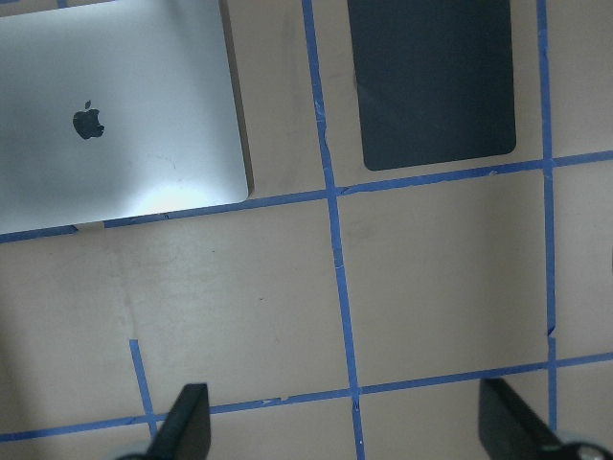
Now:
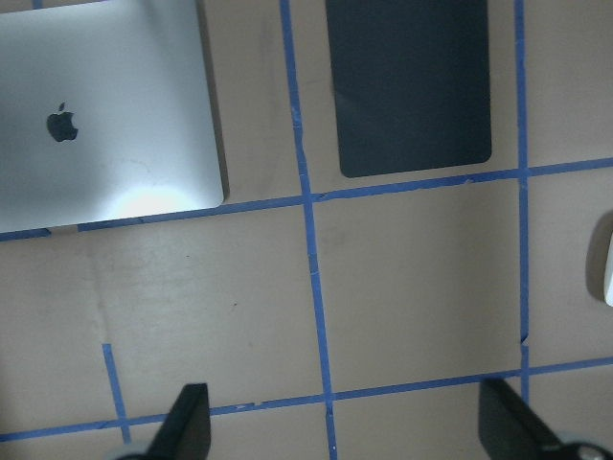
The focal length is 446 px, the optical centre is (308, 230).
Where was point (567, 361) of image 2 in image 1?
[594, 353]
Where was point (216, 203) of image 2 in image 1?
[241, 198]
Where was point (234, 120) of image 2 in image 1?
[258, 115]
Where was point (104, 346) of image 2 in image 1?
[131, 342]
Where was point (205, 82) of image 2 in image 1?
[229, 78]
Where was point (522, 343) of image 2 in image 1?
[549, 335]
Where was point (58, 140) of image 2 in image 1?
[85, 137]
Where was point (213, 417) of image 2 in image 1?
[239, 412]
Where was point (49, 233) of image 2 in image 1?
[76, 230]
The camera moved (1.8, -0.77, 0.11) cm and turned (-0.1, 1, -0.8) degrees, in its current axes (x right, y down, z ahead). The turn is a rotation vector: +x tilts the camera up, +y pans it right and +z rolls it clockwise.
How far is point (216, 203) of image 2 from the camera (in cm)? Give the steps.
Match in image 1: (241, 198)
Lens distortion: small
Corrected for the turn = (241, 198) rotated by (0.1, -1, 0.8) degrees = (233, 196)
Parallax in x = 233 − 216 = 17 px
Pixels from centre = 233 − 308 = -75 px
Depth = (focal length × move right − pixels from centre × move ahead) ÷ parallax = (446 × 1.8 − (-75) × 0.11) ÷ 17 = (802.8 − (-8.25)) ÷ 17 = 811.05 ÷ 17 = 47.7 cm
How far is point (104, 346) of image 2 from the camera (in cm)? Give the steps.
Match in image 1: (131, 342)
Lens distortion: small
Corrected for the turn = (131, 342) rotated by (0.1, -1, 0.8) degrees = (120, 339)
Parallax in x = 120 − 104 = 16 px
Pixels from centre = 120 − 308 = -188 px
Depth = (focal length × move right − pixels from centre × move ahead) ÷ parallax = (446 × 1.8 − (-188) × 0.11) ÷ 16 = (802.8 − (-20.68)) ÷ 16 = 823.48 ÷ 16 = 51.5 cm
